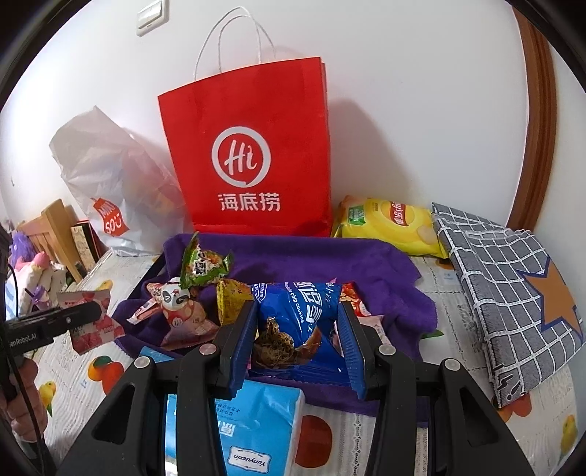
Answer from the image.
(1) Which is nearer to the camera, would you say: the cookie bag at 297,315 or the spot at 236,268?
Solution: the cookie bag at 297,315
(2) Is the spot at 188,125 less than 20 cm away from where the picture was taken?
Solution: no
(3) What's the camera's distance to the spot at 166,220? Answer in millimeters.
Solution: 341 mm
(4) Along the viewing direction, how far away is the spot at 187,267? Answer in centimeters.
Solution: 22.3 cm
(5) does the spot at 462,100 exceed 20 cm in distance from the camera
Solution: yes
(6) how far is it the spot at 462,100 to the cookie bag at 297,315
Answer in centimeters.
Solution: 44.4 cm
